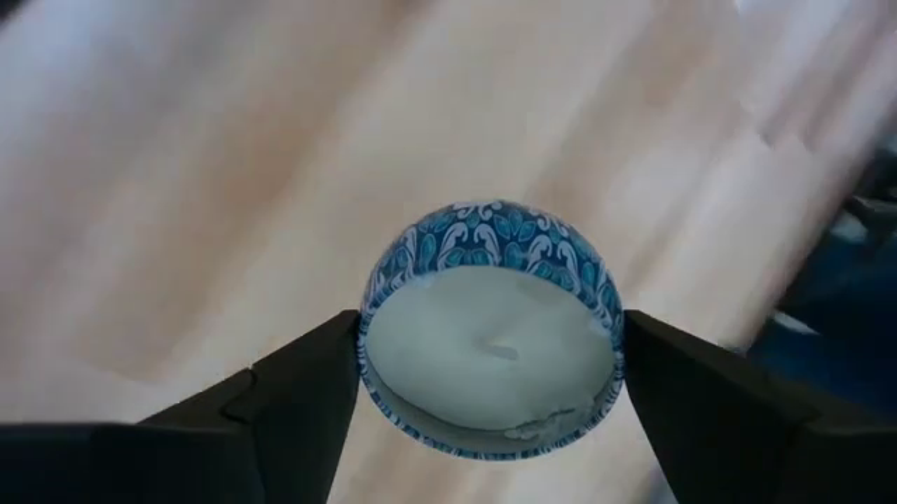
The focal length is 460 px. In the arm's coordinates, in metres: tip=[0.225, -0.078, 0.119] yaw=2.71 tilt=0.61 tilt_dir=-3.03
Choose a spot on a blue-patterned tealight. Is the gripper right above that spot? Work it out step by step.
Blue-patterned tealight: at (491, 329)
Where the gripper would land: (493, 338)
Offset right in the image ~ -0.008 m
Offset up in the image ~ 0.005 m
Image right, in the arm's axes = (cos(yaw), sin(yaw)) = (cos(2.71), sin(2.71)) = (-0.908, 0.418)
Image up, in the arm's axes = (-sin(yaw), cos(yaw)) = (-0.418, -0.908)
Move = offset right * image right + offset up * image up = -0.008 * (-0.908, 0.418) + 0.005 * (-0.418, -0.908) = (0.005, -0.008) m
Goal = tip + move = (0.225, -0.078) + (0.005, -0.008) = (0.230, -0.086) m
Distance to move = sqrt(0.005**2 + (-0.008)**2) = 0.009 m
Lined up (within 0.02 m)? 0.009 < 0.02, so yes
